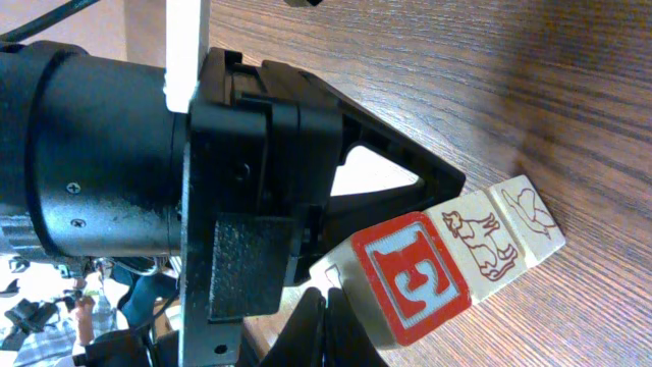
1. Do you think the surface at (506,124) or the surface at (64,125) is closer to the camera?
The surface at (64,125)
2. How far away does the surface at (453,71) sit from the point where this was shot? No need to be exact. Spell it out.
Fifteen centimetres
3. How far away does the surface at (553,344) sit from the point where this was shot? No need to be exact. Spell it out.
Fourteen centimetres
4. Range to the surface at (559,290)? No need to be exact. Spell it out.
Thirteen centimetres
5. Checking: how far is the surface at (520,304) from my camera right now? No need to be exact. Spell it out.
Fifteen centimetres
6. Tell me the distance from the viewpoint to the surface at (320,23). No need to be exact. Spell it out.
Twenty-two centimetres
